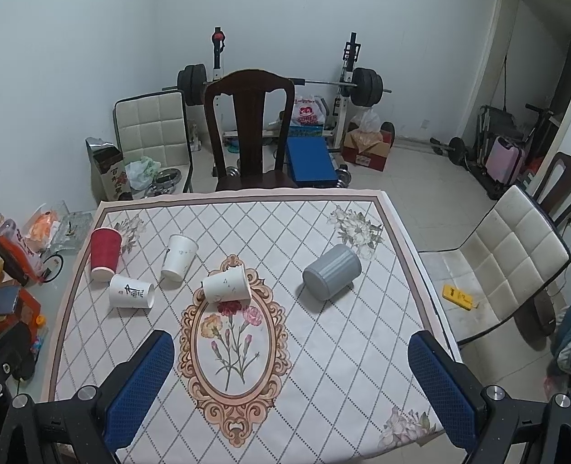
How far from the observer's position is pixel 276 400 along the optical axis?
1.382 feet

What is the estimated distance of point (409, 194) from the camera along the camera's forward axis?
2036mm

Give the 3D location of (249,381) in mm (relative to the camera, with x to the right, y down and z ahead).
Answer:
(-65, 263, 443)

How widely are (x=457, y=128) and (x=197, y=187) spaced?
2726 millimetres

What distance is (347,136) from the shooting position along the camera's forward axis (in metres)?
2.157

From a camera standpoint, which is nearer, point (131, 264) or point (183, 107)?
point (131, 264)

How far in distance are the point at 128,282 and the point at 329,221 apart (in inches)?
20.12

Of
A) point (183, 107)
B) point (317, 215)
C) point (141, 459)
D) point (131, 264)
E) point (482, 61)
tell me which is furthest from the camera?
point (482, 61)

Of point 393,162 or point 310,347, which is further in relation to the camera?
point 393,162

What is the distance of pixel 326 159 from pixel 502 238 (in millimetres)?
1262

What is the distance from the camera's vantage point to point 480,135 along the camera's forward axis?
2307mm

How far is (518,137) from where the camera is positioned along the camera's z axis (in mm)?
2152

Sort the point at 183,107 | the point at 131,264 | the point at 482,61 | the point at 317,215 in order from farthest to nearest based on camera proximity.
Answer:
1. the point at 482,61
2. the point at 183,107
3. the point at 317,215
4. the point at 131,264

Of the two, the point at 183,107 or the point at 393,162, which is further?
the point at 393,162

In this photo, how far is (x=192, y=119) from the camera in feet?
6.911

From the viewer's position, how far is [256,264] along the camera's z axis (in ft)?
2.048

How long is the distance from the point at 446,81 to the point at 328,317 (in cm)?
274.4

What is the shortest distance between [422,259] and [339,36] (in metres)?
1.858

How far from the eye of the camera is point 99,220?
2.300 feet

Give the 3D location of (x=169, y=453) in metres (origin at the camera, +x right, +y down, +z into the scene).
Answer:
(-0.200, 0.367, 0.332)

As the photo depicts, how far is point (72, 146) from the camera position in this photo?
866mm

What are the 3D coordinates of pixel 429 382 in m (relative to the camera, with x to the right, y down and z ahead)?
(0.055, 0.056, 0.085)

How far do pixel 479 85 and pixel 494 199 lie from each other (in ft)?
3.923
